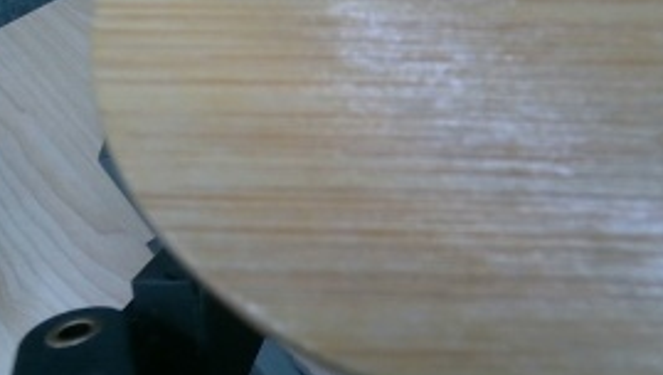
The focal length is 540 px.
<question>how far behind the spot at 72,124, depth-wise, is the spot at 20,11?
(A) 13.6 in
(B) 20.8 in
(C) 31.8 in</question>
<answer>(C) 31.8 in</answer>
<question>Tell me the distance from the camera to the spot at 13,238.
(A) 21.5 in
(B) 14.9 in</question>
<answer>(B) 14.9 in</answer>
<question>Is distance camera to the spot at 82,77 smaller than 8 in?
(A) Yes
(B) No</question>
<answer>(B) No</answer>
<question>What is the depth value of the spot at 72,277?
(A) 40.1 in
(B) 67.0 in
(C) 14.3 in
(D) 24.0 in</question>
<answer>(C) 14.3 in</answer>
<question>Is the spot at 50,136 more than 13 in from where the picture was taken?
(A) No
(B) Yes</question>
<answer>(B) Yes</answer>
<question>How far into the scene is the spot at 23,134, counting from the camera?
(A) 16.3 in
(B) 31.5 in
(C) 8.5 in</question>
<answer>(A) 16.3 in</answer>
